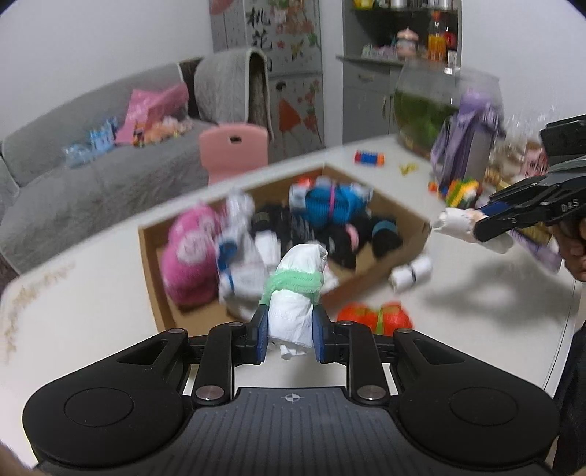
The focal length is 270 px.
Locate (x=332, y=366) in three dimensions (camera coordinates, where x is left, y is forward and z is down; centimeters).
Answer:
(-3.8, 23.7, 11.0)

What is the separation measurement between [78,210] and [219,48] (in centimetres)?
122.6

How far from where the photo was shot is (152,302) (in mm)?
235

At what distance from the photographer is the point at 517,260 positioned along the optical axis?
1.041 ft

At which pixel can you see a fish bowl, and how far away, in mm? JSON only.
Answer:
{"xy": [432, 106], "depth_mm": 491}

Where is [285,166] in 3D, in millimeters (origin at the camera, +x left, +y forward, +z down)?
(14, 578, -180)

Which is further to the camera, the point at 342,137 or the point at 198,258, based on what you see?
the point at 342,137

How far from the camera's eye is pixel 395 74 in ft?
3.399

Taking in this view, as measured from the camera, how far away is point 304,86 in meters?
1.379

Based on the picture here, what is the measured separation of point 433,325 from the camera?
0.851ft

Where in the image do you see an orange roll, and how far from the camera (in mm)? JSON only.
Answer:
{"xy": [373, 316], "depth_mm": 240}

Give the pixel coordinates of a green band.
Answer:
(295, 281)

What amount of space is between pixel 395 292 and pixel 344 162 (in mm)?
373

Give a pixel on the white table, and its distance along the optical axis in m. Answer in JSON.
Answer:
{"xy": [91, 304], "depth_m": 0.298}

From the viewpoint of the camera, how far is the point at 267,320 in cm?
13.3

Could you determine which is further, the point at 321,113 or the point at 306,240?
the point at 321,113

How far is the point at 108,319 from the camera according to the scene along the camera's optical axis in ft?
0.920

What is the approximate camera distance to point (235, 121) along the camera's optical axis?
104.6 centimetres

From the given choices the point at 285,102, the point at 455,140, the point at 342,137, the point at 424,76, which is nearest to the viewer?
the point at 455,140

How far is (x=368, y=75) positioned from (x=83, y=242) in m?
1.402

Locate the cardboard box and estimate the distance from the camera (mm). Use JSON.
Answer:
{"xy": [373, 276], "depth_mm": 280}

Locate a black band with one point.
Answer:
(414, 276)

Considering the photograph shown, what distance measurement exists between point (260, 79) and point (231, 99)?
0.542 ft
